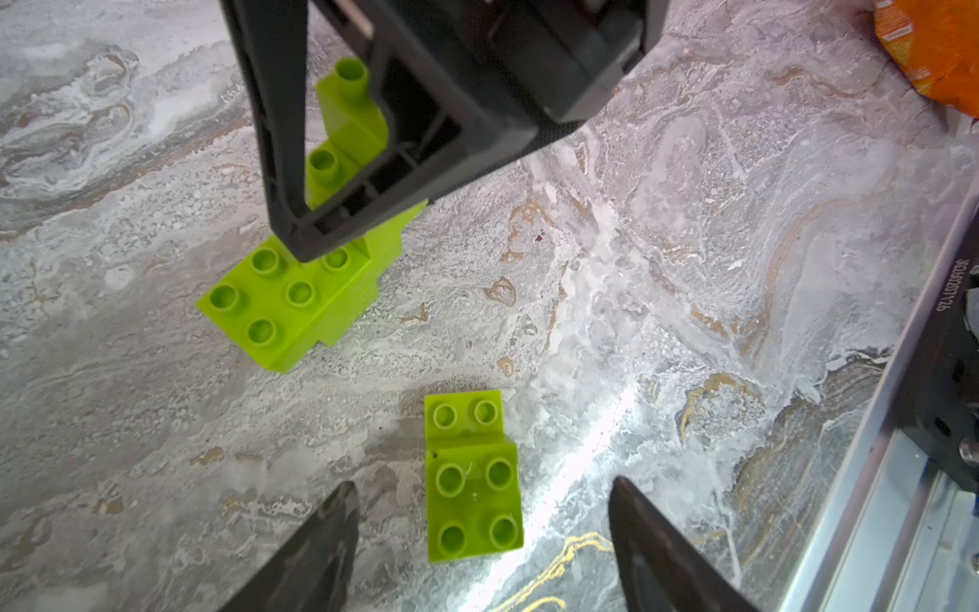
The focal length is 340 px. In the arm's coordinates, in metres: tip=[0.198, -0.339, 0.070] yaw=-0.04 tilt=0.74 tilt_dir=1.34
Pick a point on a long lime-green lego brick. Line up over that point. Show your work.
Long lime-green lego brick: at (470, 455)
Where the gripper would land: (475, 478)
Offset right in the picture ~ -0.001 m
Offset up in the picture ~ 0.007 m
Picture right, in the arm's axes = (cos(yaw), sin(yaw)) = (cos(-0.04), sin(-0.04)) = (0.999, -0.040)
Picture up, in the arm's axes = (-sin(yaw), cos(yaw)) = (0.040, 0.999)
Move = offset right * picture right + offset up * picture up = -0.001 * (0.999, -0.040) + 0.007 * (0.040, 0.999) = (-0.001, 0.007) m
Goal = tip + move = (0.198, -0.339) + (-0.001, 0.007) = (0.197, -0.332) m
Distance to move = sqrt((-0.001)**2 + 0.007**2) = 0.007 m
Lined up to begin with (within 0.02 m)? 0.007 < 0.02, so yes
